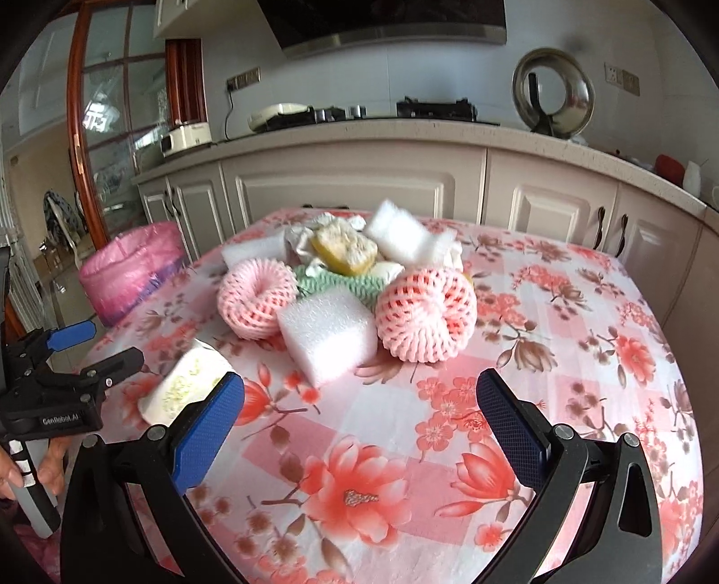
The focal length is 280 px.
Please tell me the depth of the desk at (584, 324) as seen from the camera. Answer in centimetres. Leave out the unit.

25.6

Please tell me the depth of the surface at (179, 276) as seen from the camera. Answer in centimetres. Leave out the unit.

41.5

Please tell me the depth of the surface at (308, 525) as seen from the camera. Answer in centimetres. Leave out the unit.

13.3

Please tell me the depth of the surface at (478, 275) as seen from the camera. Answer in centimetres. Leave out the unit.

35.3

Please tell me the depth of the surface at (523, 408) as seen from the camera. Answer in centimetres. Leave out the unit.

8.0

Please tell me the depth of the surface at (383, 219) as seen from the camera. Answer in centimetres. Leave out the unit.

31.1

